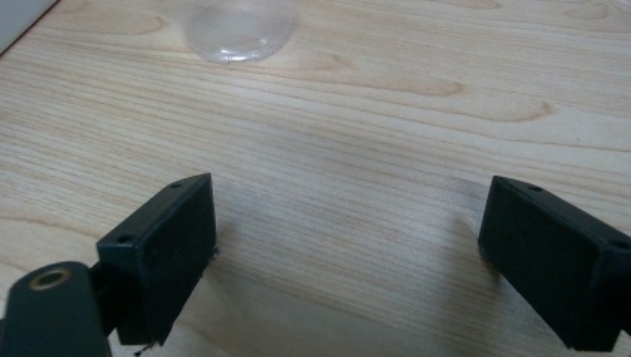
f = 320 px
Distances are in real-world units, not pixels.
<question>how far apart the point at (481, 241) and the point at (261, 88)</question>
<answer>96 millimetres</answer>
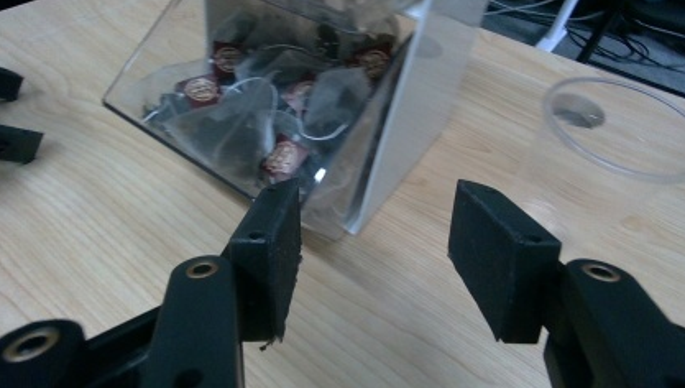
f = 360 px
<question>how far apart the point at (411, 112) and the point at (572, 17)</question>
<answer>1848 millimetres</answer>
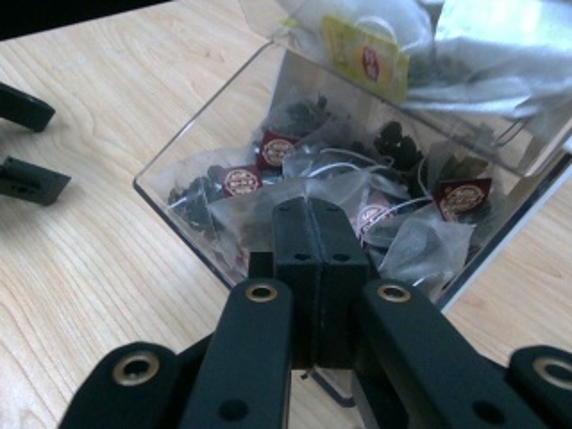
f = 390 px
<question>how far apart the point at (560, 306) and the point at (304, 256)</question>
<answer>236 millimetres</answer>
